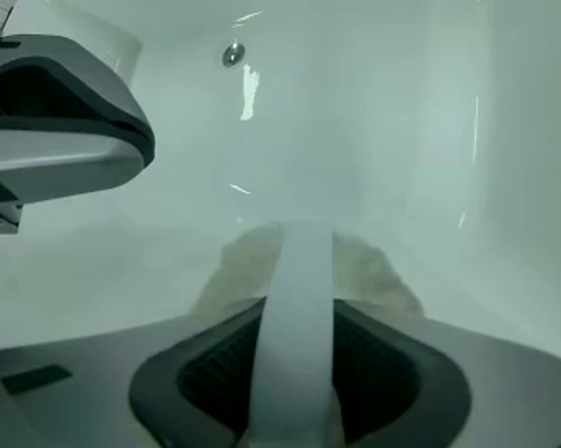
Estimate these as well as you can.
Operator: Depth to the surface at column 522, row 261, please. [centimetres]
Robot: Looks like 21.7 cm.
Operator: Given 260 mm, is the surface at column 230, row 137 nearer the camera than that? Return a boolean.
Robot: false
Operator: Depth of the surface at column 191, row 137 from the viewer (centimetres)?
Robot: The surface at column 191, row 137 sits about 55.4 cm away.
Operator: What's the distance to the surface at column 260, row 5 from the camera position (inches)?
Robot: The depth is 16.4 in.
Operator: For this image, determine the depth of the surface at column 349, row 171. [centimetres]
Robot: Estimated at 38.5 cm.
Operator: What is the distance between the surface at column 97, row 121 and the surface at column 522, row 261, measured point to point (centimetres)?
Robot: About 39.9 cm apart.
